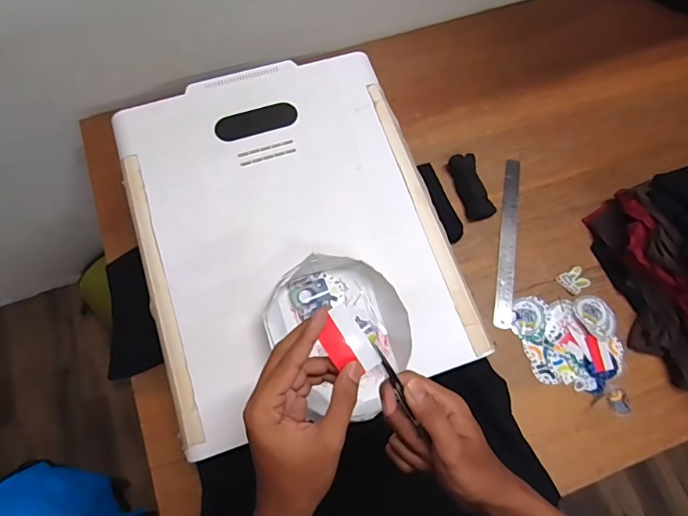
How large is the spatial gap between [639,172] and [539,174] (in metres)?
0.187

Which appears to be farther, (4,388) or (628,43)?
(4,388)

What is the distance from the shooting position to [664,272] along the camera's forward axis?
0.706 metres

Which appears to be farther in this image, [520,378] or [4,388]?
[4,388]

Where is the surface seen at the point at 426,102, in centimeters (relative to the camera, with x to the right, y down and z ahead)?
(16.5, -31.1, 90.4)

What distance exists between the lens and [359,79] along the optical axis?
695 mm

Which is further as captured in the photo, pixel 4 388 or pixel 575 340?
pixel 4 388

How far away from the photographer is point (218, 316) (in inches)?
22.64

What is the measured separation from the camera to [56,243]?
5.198 feet

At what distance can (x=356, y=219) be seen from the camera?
62.9 centimetres

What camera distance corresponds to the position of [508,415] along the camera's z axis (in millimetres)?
680

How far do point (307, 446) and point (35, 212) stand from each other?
162.0 cm

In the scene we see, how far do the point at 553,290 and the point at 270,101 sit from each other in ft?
1.851

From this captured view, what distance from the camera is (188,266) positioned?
592 mm

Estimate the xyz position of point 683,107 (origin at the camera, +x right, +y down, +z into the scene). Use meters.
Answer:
(0.664, -0.294, 0.882)

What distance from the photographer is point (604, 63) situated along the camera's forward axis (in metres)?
0.934

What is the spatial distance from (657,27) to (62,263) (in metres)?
1.853

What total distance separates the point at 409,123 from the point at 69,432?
1392 millimetres

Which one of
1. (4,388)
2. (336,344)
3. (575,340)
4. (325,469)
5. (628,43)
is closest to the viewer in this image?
(325,469)

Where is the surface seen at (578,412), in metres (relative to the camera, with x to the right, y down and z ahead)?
(0.375, 0.246, 0.719)

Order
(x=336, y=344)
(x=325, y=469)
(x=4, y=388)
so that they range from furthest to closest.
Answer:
(x=4, y=388) → (x=336, y=344) → (x=325, y=469)

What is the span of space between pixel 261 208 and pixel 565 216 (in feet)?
1.827

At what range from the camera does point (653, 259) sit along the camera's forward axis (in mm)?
712
